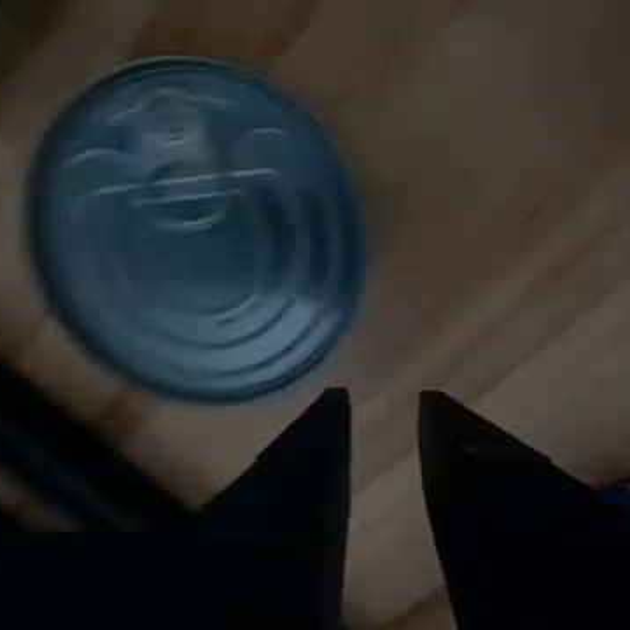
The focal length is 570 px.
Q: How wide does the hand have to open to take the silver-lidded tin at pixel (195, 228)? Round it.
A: Approx. 0.10m.
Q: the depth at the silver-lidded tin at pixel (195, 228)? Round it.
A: Approx. 0.16m.
